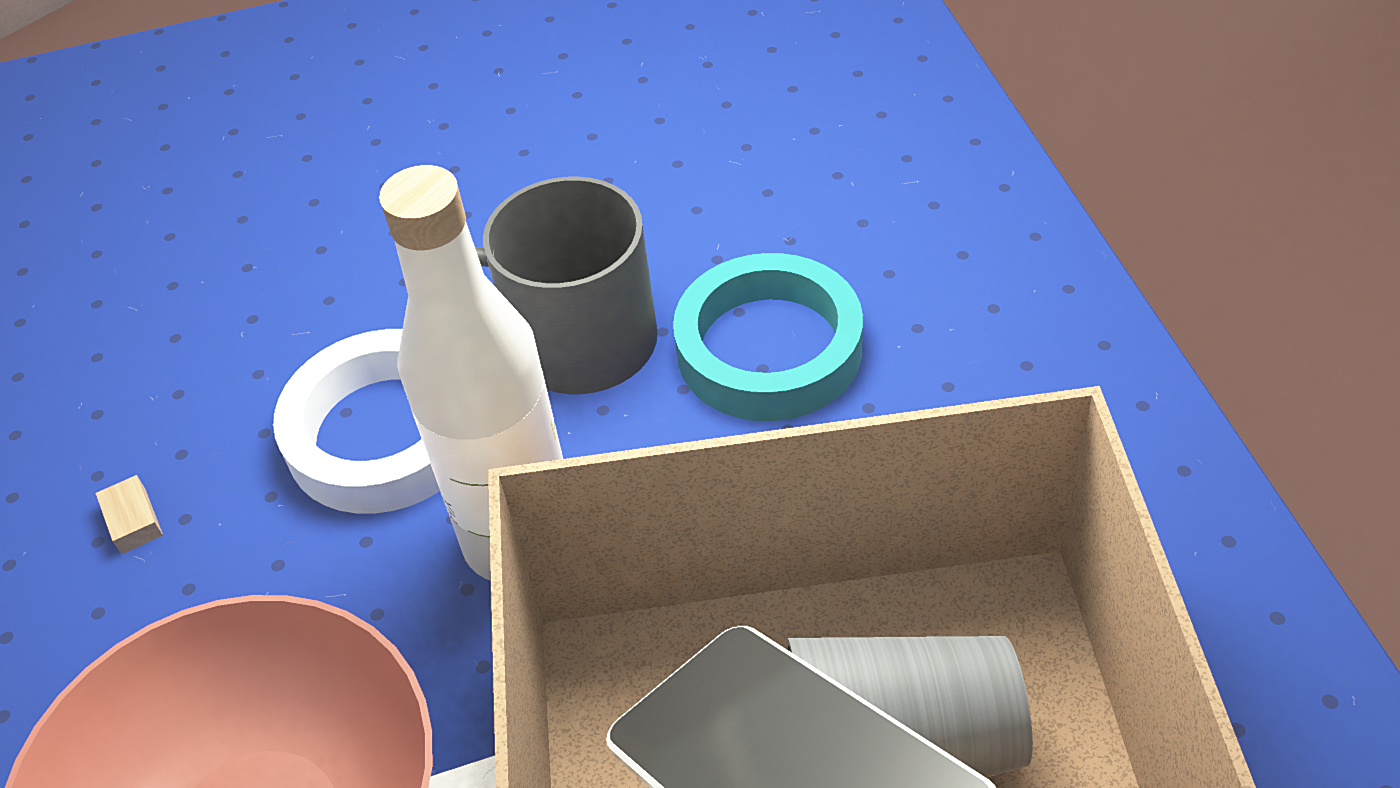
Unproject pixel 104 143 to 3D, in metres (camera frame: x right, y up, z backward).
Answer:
(-0.395, 0.166, -0.963)

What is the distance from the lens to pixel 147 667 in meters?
0.652

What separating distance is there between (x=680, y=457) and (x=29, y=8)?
99.75 inches

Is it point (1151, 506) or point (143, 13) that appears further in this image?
point (143, 13)

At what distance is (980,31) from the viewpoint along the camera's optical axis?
2.480 meters

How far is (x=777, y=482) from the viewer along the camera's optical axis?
631 millimetres

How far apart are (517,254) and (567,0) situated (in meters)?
0.307

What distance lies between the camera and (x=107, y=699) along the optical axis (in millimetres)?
644

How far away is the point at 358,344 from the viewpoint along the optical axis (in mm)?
794

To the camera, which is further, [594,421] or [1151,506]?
[594,421]

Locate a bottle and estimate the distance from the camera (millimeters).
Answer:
(463, 357), 598 millimeters

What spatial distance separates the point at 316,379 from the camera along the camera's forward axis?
0.779m

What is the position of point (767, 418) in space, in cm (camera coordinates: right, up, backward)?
(3.6, -1.3, -76.7)

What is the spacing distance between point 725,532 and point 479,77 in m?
0.455

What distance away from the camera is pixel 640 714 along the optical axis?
58.4 centimetres

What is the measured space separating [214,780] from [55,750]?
68 mm

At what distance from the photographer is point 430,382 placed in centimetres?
60.6

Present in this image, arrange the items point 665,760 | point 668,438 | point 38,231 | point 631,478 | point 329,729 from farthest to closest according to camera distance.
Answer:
point 38,231 → point 668,438 → point 329,729 → point 631,478 → point 665,760
